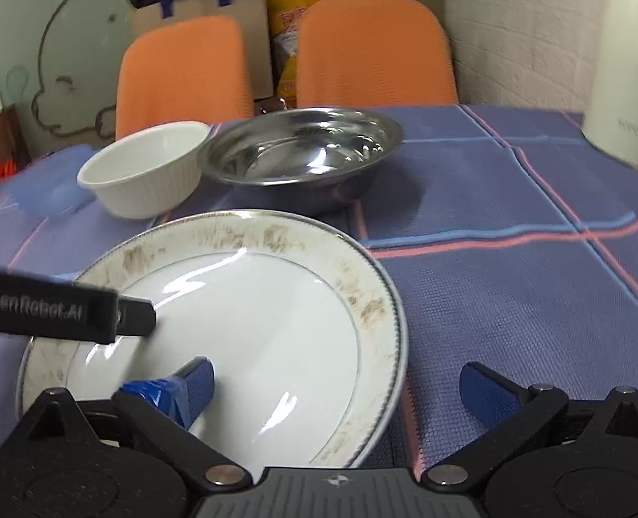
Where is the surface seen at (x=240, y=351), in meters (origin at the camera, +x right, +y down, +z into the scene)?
(-0.037, 0.043, 0.171)

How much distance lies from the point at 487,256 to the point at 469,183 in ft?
0.299

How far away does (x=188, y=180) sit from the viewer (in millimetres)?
276

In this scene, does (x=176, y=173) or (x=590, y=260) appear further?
(x=176, y=173)

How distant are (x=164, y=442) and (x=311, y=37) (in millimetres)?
894

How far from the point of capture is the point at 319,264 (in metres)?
0.191

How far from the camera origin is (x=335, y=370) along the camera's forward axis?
151 millimetres

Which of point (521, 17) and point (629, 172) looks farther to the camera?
point (521, 17)

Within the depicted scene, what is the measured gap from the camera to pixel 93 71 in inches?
47.33

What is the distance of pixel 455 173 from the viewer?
0.953ft

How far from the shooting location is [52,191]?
0.948ft

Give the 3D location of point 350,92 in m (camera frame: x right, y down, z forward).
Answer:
(0.068, -0.384, 0.814)

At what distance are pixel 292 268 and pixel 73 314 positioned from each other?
0.116m

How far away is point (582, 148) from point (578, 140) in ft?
0.081

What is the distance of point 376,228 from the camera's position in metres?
0.241

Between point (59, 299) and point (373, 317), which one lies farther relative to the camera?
point (373, 317)

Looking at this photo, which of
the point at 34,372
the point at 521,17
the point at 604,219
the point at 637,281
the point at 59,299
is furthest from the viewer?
the point at 521,17

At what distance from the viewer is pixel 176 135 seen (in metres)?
0.320

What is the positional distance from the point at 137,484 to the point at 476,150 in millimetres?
358

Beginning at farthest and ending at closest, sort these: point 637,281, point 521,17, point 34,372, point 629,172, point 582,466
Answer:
point 521,17 → point 629,172 → point 637,281 → point 34,372 → point 582,466

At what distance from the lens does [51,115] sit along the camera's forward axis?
4.210 ft

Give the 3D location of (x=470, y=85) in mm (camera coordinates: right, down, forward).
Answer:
(451, -534, 1004)

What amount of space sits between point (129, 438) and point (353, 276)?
0.401 ft
